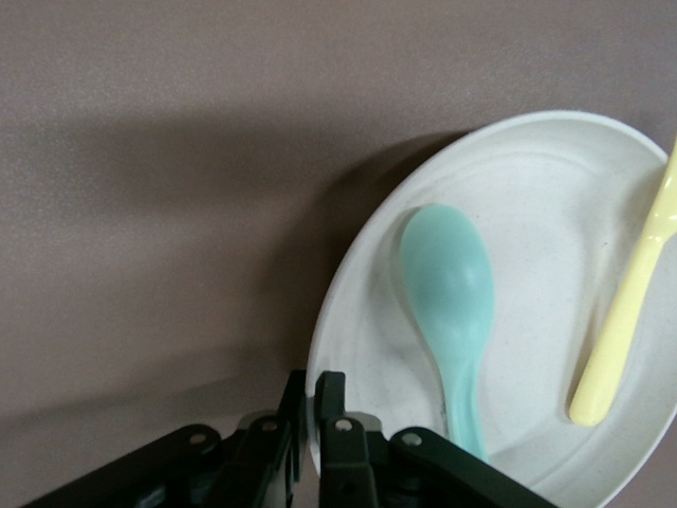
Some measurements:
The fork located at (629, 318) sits 19.4 centimeters from the camera.
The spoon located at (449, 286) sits 15.5 centimeters from the camera.
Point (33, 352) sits 12.8 centimeters from the camera.
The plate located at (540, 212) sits 18.2 centimeters from the camera.
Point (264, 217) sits 14.7 centimeters from the camera.
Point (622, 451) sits 20.9 centimeters from the camera.
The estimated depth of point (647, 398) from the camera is 21.2 centimeters.
